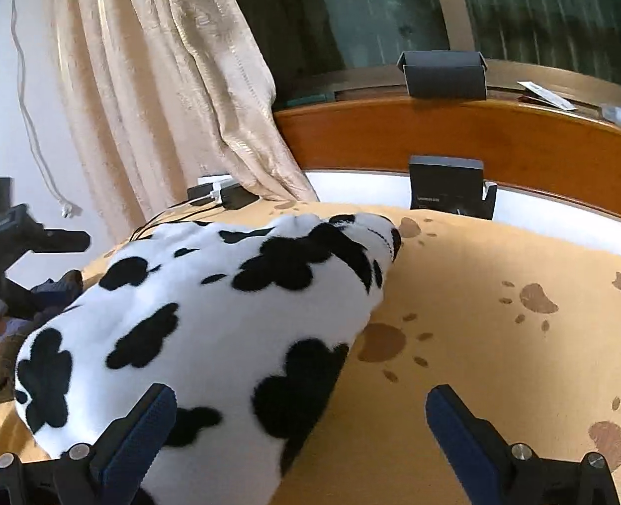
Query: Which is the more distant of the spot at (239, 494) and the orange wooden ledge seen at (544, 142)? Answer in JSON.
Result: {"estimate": "orange wooden ledge seen at (544, 142)"}
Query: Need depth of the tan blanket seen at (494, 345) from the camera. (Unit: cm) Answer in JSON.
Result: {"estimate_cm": 19.5}
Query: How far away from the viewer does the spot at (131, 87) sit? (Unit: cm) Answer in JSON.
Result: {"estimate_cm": 57.6}
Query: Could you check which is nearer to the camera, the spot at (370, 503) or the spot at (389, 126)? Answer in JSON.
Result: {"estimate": "spot at (370, 503)"}
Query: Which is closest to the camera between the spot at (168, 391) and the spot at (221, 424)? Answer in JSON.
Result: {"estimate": "spot at (168, 391)"}
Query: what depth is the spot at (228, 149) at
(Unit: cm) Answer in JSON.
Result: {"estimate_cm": 51.0}
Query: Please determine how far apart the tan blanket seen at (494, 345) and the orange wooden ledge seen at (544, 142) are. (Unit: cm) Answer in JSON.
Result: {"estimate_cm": 25.3}
